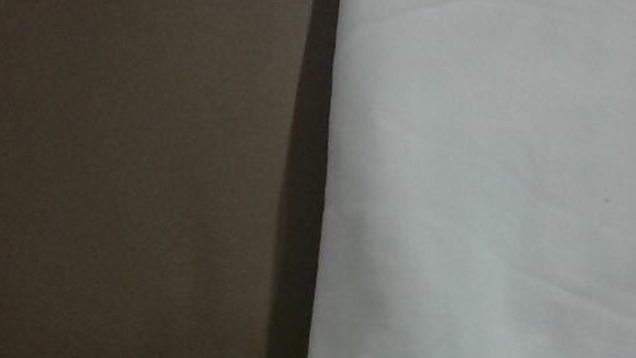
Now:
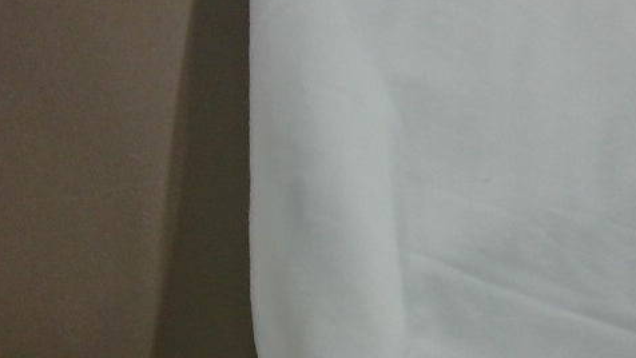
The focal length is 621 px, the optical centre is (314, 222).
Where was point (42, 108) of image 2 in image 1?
[164, 123]
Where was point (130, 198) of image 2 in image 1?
[250, 216]
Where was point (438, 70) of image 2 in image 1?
[558, 83]
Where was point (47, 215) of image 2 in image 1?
[169, 234]
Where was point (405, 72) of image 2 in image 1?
[525, 86]
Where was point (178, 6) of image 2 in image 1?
[297, 16]
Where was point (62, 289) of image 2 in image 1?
[184, 310]
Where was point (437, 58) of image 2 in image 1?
[557, 70]
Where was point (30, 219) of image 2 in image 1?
[153, 238]
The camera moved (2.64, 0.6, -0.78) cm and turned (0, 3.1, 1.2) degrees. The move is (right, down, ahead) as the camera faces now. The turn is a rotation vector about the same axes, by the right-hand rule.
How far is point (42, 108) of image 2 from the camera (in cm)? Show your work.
In image 1: (164, 123)
Lens distortion: small
Without the rotation = (164, 123) rotated by (0, -3.1, -1.2) degrees = (126, 125)
Parallax in x = 126 - 42 = 84 px
Pixels from centre = 126 - 314 = -188 px
Depth = (focal length * move right - pixels from centre * move ahead) / parallax = (621 * 2.64 - (-188) * (-0.78)) / 84 = (1639.44 - 146.64) / 84 = 1492.8 / 84 = 17.8 cm
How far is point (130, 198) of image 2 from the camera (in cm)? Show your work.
In image 1: (250, 216)
Lens distortion: small
Without the rotation = (250, 216) rotated by (0, -3.1, -1.2) degrees = (216, 218)
Parallax in x = 216 - 130 = 86 px
Pixels from centre = 216 - 314 = -98 px
Depth = (focal length * move right - pixels from centre * move ahead) / parallax = (621 * 2.64 - (-98) * (-0.78)) / 86 = (1639.44 - 76.44) / 86 = 1563 / 86 = 18.2 cm
